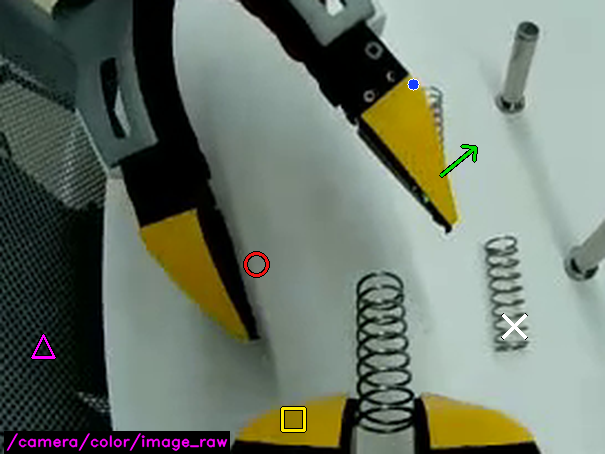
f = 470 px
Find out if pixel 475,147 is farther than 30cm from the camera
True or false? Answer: False
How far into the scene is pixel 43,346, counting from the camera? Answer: Roughly 22.8cm.
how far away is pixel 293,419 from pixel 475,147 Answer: 18.5cm
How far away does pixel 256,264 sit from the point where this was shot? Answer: 22.9cm, roughly.
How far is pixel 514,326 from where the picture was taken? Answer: I'd estimate 19.0cm.
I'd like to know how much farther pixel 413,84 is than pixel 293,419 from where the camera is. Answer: Around 3.6cm deeper.
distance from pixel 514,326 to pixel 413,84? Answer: About 12.2cm apart.
